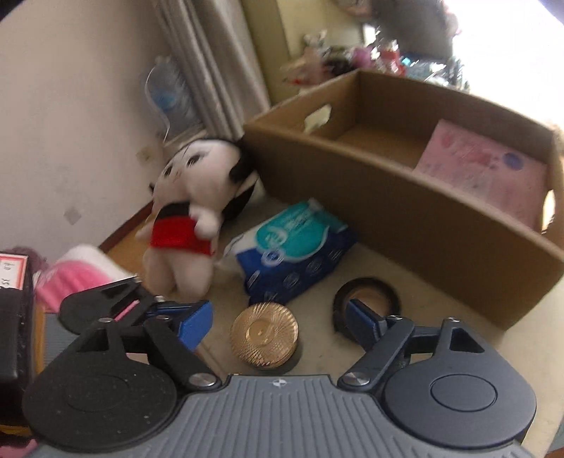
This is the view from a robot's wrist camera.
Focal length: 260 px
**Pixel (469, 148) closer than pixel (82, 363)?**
no

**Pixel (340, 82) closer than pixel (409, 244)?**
no

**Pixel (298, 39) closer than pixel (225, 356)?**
no

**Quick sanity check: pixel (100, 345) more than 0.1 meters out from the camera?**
no

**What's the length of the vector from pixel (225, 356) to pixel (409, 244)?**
0.20 meters

